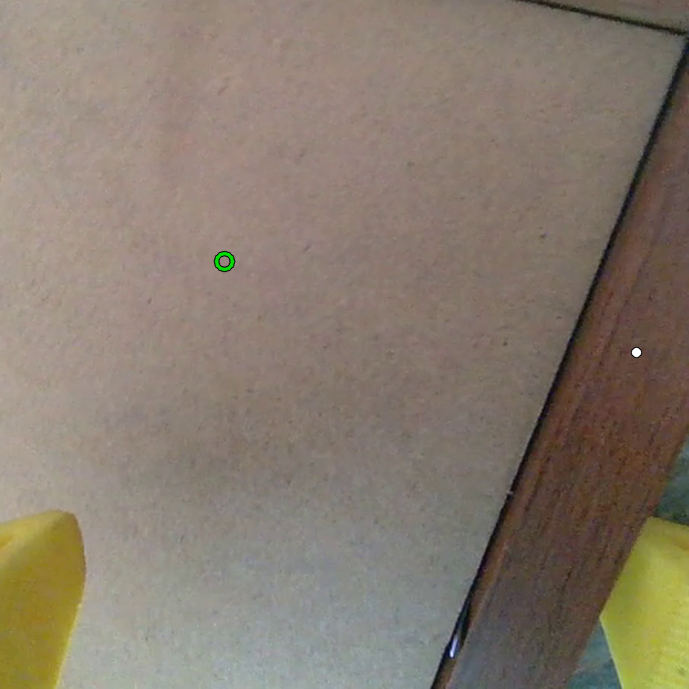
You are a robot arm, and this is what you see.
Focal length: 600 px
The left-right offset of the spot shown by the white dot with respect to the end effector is 4.0 cm to the right.
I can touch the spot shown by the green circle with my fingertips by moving 1.9 cm to the left, 3.7 cm up and 2.6 cm forward.
